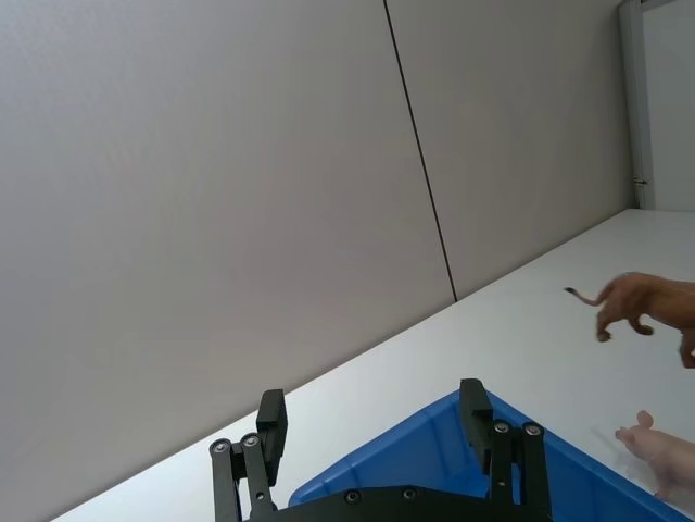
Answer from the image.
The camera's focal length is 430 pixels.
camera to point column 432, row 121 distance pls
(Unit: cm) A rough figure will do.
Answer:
59
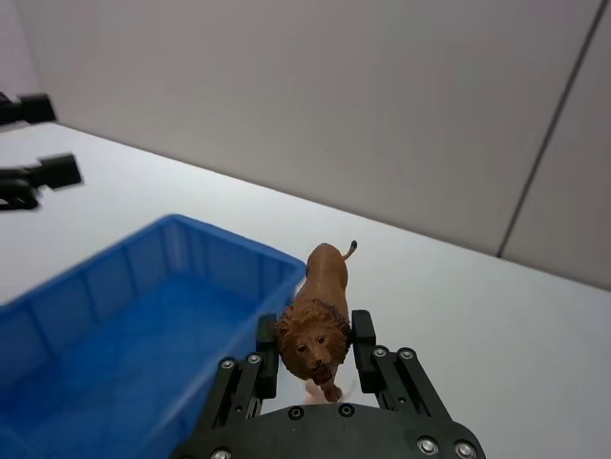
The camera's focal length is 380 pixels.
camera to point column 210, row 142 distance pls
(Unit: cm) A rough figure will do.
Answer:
67
